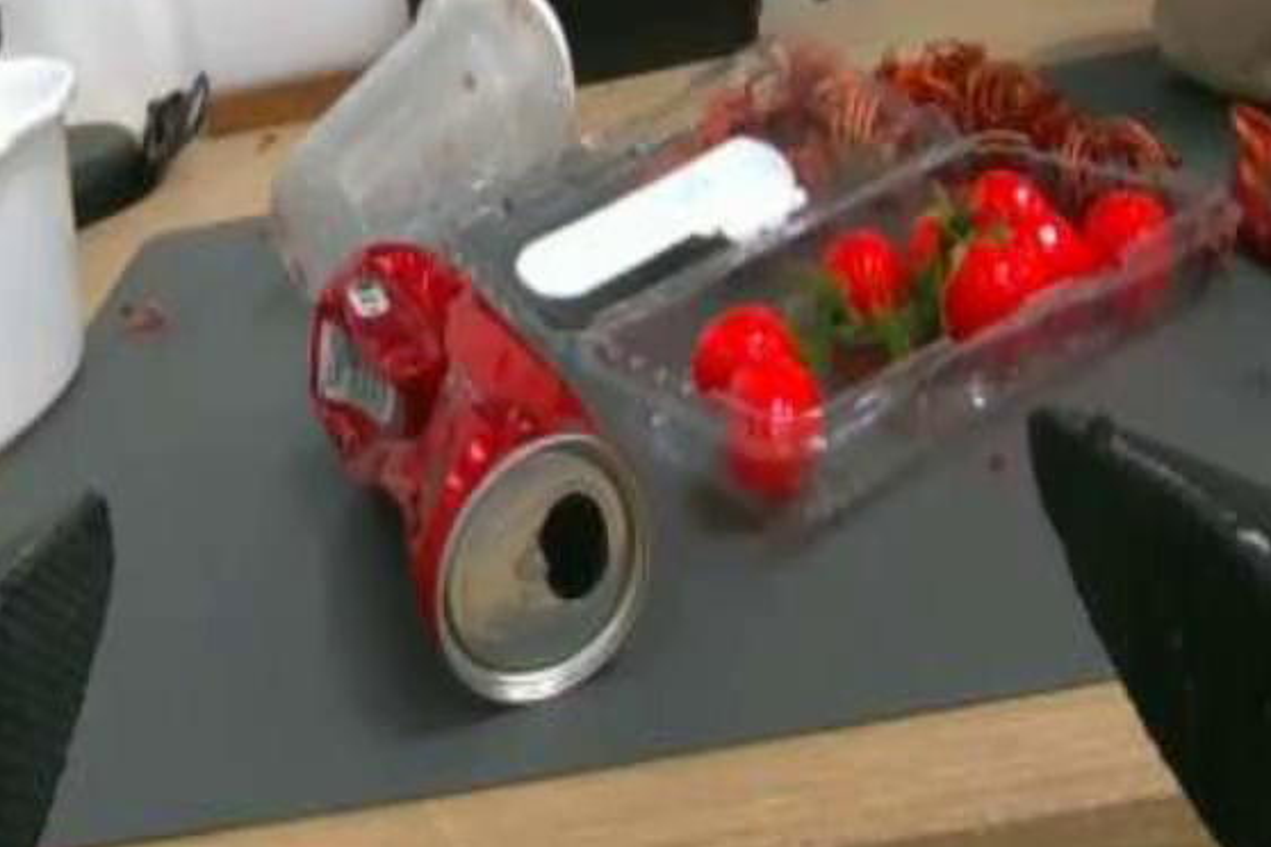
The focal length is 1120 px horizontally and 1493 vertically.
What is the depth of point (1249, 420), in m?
0.308
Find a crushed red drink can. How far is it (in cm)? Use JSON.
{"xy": [445, 410], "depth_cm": 26.7}
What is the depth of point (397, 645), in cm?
29.3
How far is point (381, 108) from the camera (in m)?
0.481
